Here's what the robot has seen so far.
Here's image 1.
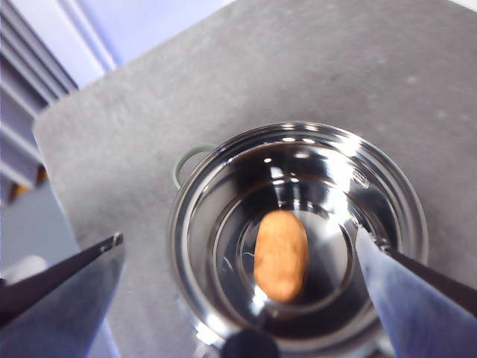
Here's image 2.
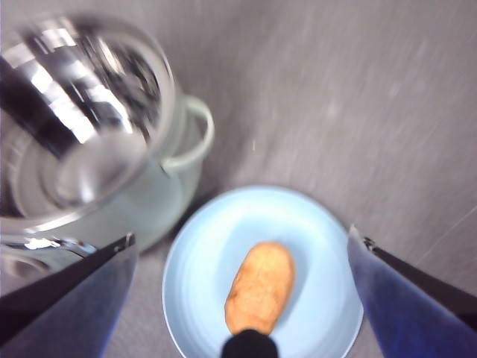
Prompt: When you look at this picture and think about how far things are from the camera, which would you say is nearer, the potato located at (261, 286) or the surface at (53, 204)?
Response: The potato located at (261, 286)

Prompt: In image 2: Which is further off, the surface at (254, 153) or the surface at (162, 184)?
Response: The surface at (254, 153)

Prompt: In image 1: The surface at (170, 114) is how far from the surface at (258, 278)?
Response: 378 millimetres

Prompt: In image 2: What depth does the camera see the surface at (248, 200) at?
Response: 381 millimetres

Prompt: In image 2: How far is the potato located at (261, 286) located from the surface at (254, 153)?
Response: 185 millimetres

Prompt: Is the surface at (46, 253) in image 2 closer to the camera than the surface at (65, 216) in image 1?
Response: Yes

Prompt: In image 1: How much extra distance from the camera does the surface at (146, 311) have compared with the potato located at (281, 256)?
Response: 102 millimetres

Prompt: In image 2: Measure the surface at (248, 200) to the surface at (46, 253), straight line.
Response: 200 millimetres

